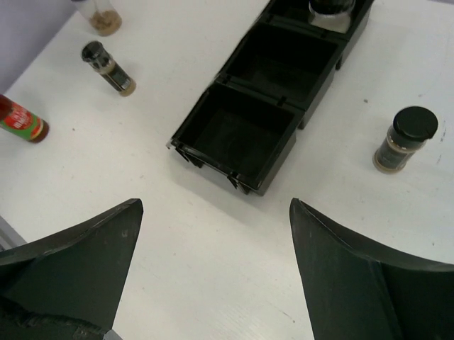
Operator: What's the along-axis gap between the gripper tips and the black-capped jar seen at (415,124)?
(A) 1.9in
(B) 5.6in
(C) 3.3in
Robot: B
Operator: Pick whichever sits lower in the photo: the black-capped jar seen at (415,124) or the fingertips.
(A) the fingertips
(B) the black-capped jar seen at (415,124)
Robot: A
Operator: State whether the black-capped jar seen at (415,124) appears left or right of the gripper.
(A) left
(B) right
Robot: B
